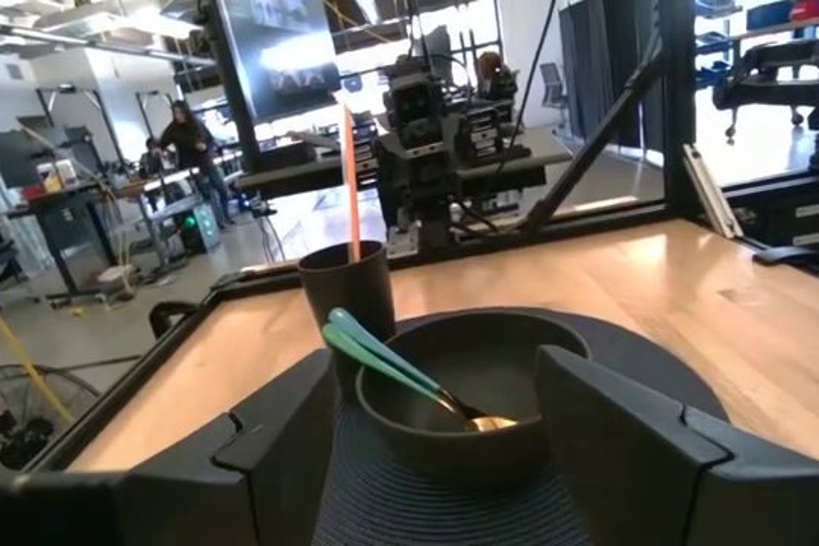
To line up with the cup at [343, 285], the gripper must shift left.
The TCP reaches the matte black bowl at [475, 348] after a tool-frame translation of 2.3 inches right, 5.0 inches down and 9.7 inches forward.
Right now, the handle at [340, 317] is 10.1 inches from the gripper tips.
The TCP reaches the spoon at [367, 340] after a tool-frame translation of 1.0 inches left, 4.3 inches down and 8.9 inches forward.
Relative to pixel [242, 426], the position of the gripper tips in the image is higher.
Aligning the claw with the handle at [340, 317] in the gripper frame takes 1.8 inches left and 3.8 inches down.
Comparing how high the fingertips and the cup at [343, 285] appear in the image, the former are lower.
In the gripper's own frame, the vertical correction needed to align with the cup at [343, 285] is 3.9 inches down.
